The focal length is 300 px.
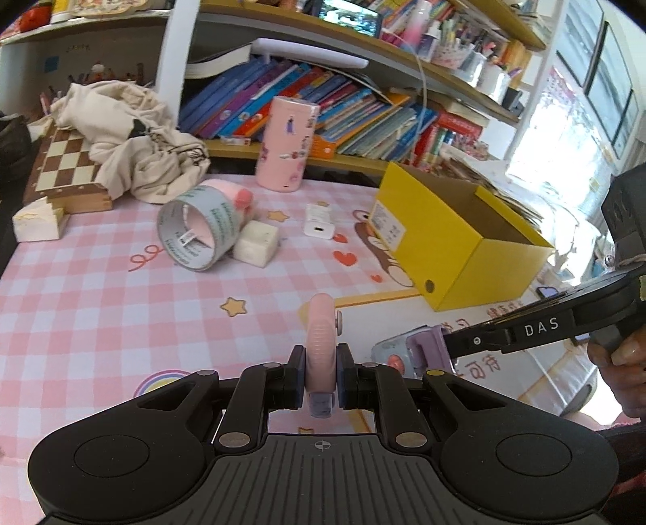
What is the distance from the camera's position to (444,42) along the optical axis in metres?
0.526

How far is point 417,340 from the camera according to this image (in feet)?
0.658

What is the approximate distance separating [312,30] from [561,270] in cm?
79.5

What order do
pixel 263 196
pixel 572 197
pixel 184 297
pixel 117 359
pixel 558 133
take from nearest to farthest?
1. pixel 117 359
2. pixel 184 297
3. pixel 263 196
4. pixel 558 133
5. pixel 572 197

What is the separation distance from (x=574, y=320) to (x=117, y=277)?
1.250 ft

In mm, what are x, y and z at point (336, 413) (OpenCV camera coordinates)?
(10, 112, 234)

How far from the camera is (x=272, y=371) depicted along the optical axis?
4.00 inches

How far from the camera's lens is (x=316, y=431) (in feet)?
0.710

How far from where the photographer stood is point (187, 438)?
0.186 ft

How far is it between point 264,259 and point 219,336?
114 millimetres

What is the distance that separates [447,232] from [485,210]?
26.6 cm

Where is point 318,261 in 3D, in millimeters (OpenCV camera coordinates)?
(-8, -23, 391)

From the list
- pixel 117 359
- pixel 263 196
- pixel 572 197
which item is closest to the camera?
pixel 117 359

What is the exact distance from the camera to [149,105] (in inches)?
14.64

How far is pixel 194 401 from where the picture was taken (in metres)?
0.073

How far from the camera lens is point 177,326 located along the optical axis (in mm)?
253

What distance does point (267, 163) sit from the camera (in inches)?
19.41

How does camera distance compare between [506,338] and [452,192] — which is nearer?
[506,338]

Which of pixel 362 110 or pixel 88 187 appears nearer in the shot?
pixel 88 187

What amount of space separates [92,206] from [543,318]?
19.65 inches

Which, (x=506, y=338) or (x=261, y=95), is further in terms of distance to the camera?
(x=261, y=95)

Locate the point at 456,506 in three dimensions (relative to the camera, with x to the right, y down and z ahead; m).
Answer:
(0.024, 0.040, 0.039)

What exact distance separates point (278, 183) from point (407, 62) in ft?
1.395
